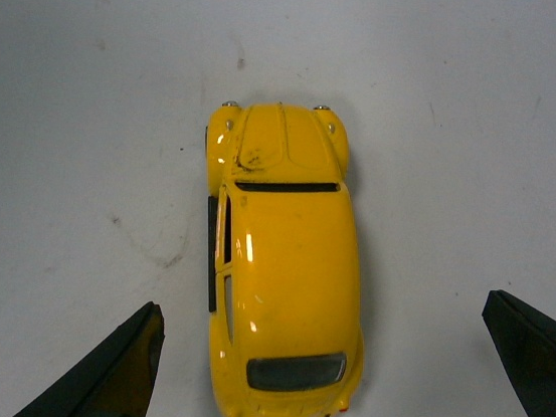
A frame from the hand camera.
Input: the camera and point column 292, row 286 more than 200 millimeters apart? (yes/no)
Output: No.
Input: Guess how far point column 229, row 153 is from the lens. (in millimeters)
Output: I'd estimate 118 millimeters.
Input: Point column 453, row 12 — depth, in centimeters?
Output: About 20.1 centimeters from the camera.
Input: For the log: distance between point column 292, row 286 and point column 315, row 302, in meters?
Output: Best guess: 0.007 meters.
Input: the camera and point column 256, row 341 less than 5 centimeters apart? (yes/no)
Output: No.
